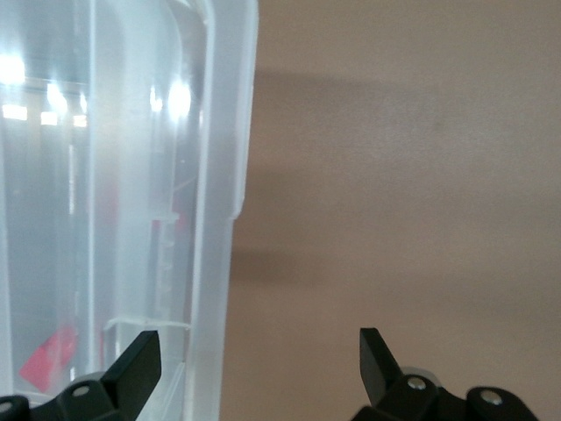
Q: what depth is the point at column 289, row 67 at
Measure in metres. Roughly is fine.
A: 0.28 metres
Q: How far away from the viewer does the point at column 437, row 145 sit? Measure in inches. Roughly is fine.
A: 11 inches
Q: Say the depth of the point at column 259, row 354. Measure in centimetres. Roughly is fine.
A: 33 centimetres
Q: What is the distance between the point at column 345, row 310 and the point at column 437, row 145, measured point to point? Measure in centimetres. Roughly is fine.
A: 17 centimetres
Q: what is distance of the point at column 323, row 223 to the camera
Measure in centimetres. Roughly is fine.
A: 30 centimetres
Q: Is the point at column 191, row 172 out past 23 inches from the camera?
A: no
